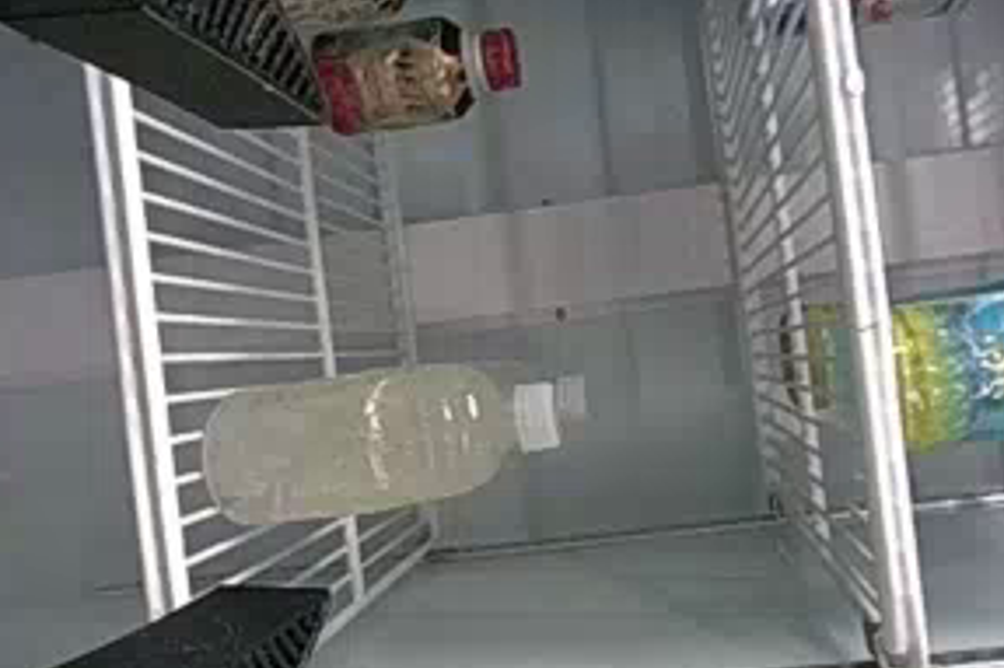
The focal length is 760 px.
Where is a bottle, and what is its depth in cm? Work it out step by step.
Position in the image: (379, 438)
Edges: (386, 372), (404, 504)
Span in the image = √((404 − 386)² + (504 − 372)²) = 133 px
Actual span ≈ 5.8 cm
Depth = focal length × actual span ÷ span in the image = 760 × 5.8 ÷ 133 = 33.1 cm
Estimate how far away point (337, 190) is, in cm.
62.3
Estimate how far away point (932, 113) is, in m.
0.622
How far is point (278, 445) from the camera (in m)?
0.322
